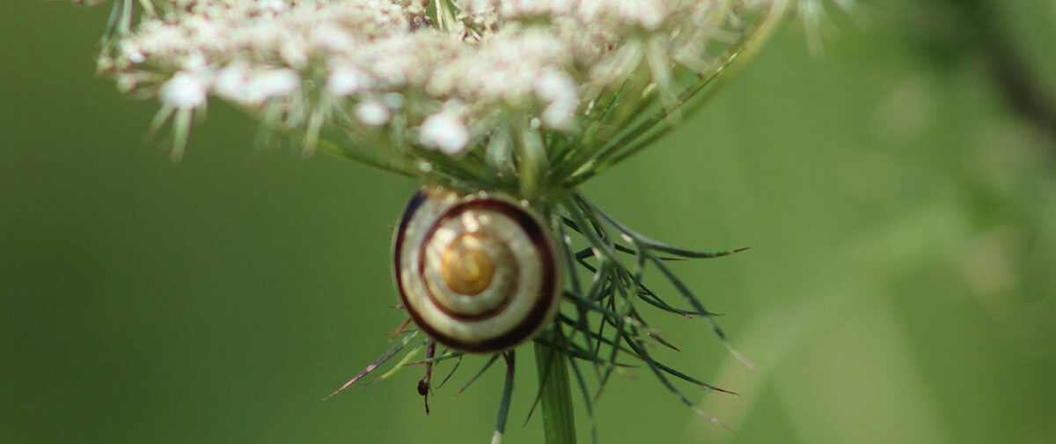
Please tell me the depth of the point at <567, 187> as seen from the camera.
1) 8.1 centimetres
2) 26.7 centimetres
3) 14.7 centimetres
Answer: 3) 14.7 centimetres
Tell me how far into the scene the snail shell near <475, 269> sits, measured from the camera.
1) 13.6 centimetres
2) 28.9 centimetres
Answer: 1) 13.6 centimetres
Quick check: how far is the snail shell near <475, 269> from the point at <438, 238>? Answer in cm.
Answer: 0.6 centimetres
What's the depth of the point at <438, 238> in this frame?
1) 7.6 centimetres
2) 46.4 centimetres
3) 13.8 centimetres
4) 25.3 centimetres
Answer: 3) 13.8 centimetres
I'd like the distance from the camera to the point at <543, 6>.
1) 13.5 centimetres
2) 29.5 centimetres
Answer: 1) 13.5 centimetres
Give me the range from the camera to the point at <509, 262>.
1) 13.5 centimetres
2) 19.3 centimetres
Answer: 1) 13.5 centimetres
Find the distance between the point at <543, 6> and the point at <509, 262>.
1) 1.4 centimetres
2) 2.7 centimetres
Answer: 2) 2.7 centimetres
